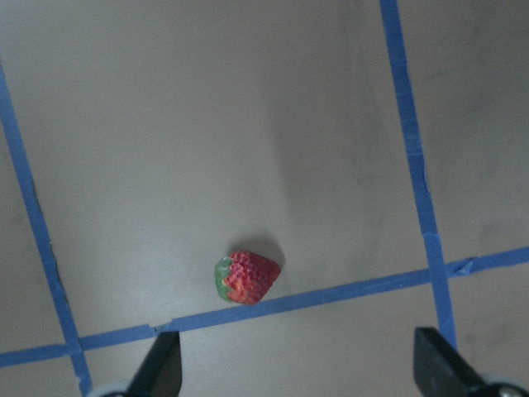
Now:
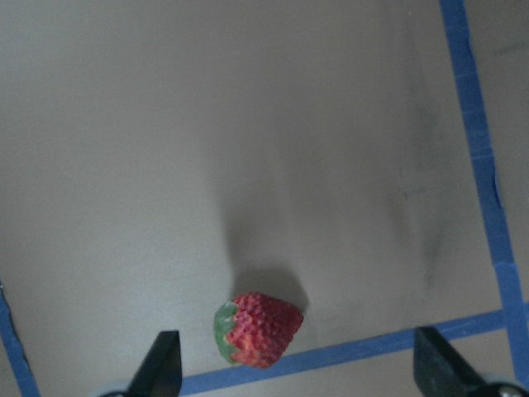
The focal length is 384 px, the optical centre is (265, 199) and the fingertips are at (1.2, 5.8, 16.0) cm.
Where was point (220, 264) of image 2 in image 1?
[219, 229]
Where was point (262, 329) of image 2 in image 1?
[250, 275]
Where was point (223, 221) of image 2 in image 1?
[222, 196]
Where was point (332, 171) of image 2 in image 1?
[303, 161]
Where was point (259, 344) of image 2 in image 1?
[247, 286]
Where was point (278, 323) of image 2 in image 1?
[262, 272]
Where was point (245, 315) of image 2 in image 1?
[237, 265]
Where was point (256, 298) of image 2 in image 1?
[246, 254]
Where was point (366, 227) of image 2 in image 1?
[328, 204]
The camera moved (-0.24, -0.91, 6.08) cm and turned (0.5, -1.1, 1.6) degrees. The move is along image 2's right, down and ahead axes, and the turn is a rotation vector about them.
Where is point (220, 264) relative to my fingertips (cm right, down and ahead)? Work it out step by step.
Match in image 1: (219, 229)
Lens distortion: small
With the camera's turn undone = (219, 229) rotated by (-0.5, 1.1, -1.6) degrees = (227, 233)
Disparity in y = 233 − 264 = -31 px
Pixels from centre = 233 − 199 = 34 px
Depth = (focal length × move down − pixels from centre × move ahead) ÷ disparity = (384 × (-0.91) − 34 × 6.08) ÷ (-31) = (-349.44 − 206.72) ÷ (-31) = -556.16 ÷ (-31) = 17.9 cm
Right of the camera = (x − centre x) × depth ÷ focal length = (220 − 265) × 17.9 ÷ 384 = -2.1 cm
Down from the camera = (y − centre y) × depth ÷ focal length = (264 − 199) × 17.9 ÷ 384 = 3.0 cm
Offset = (right, down, depth) − fingertips = (-2.1, 3.0, 17.9) − (1.2, 5.8, 16.0) = (-3.3, -2.8, 1.9) cm
Is that point where the fingertips would close? no
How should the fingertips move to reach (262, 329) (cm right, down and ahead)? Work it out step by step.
Match in image 1: (250, 275)
Lens distortion: small
With the camera's turn undone = (250, 275) rotated by (-0.5, 1.1, -1.6) degrees = (260, 279)
Disparity in y = 279 − 329 = -50 px
Pixels from centre = 279 − 199 = 80 px
Depth = (focal length × move down − pixels from centre × move ahead) ÷ disparity = (384 × (-0.91) − 80 × 6.08) ÷ (-50) = (-349.44 − 486.4) ÷ (-50) = -835.84 ÷ (-50) = 16.7 cm
Right of the camera = (x − centre x) × depth ÷ focal length = (262 − 265) × 16.7 ÷ 384 = -0.1 cm
Down from the camera = (y − centre y) × depth ÷ focal length = (329 − 199) × 16.7 ÷ 384 = 5.7 cm
Offset = (right, down, depth) − fingertips = (-0.1, 5.7, 16.7) − (1.2, 5.8, 16.0) = (-1.3, -0.1, 0.7) cm
Is that point where the fingertips would close? maybe
